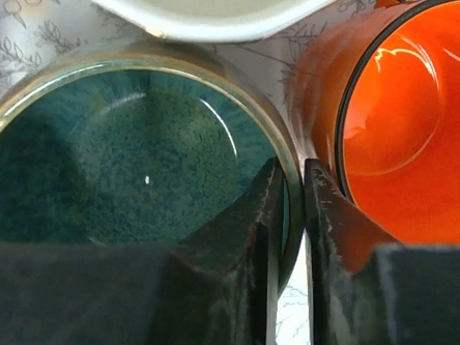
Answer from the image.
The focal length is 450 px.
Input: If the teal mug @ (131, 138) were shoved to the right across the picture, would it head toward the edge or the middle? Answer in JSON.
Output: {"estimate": "the middle"}
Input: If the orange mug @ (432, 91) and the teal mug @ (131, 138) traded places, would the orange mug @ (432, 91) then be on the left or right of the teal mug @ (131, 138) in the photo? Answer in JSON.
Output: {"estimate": "left"}
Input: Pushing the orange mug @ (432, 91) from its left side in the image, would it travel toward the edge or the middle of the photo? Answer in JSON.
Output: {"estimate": "the edge"}
